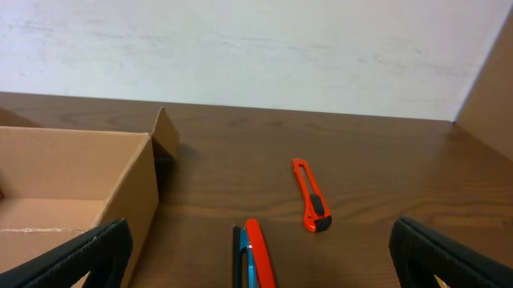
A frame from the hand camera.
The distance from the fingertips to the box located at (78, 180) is 30.0 centimeters.
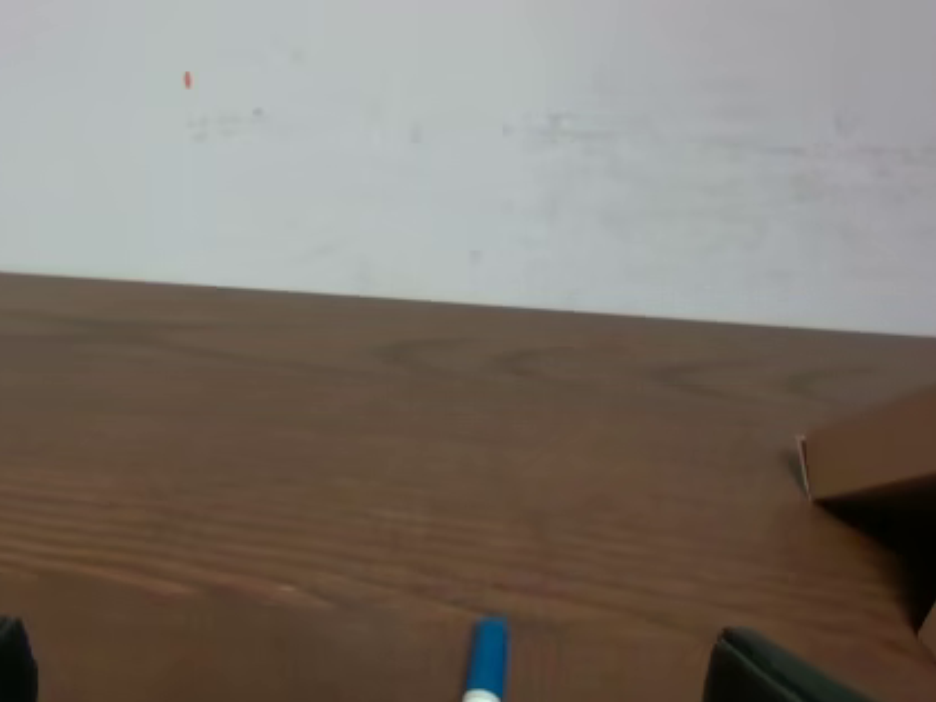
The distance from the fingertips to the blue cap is 22.6 centimeters.
